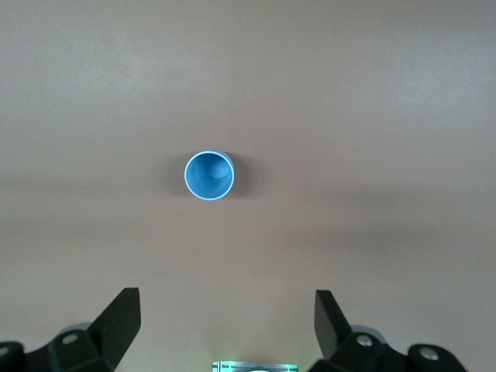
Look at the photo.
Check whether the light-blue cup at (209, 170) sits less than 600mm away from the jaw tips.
Yes.
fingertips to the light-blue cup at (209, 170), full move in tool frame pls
61mm to the left, 43mm up, 412mm forward.
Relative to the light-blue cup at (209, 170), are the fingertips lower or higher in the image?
Lower.
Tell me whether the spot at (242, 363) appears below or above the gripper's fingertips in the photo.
Below.
